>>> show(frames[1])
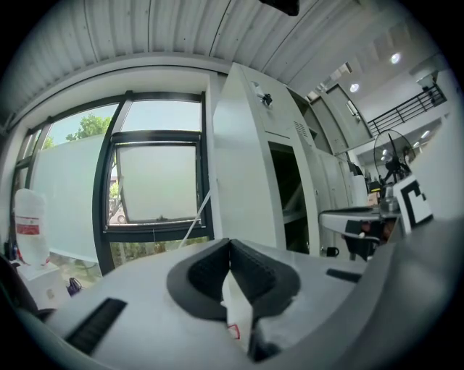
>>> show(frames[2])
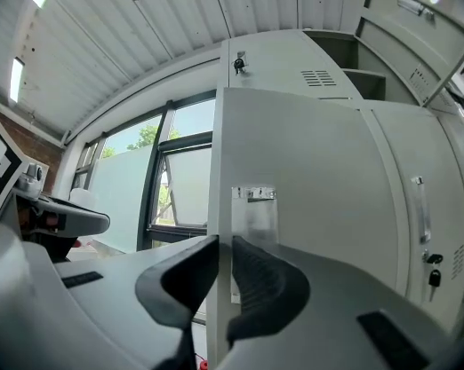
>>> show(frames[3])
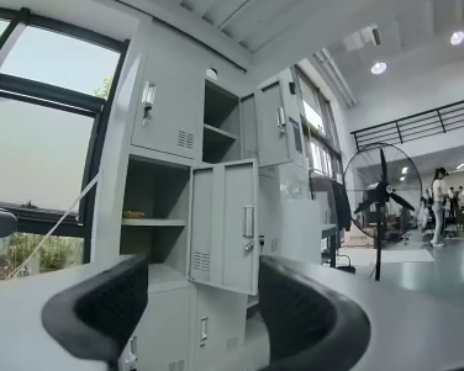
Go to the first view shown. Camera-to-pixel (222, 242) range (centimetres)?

9.8 cm.

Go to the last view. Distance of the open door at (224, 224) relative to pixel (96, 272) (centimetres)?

54.4 cm.

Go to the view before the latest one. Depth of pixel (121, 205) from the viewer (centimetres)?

123.0 cm.

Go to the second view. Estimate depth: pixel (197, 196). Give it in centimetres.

113.1 cm.

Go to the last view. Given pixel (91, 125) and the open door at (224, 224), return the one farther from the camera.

Pixel (91, 125).

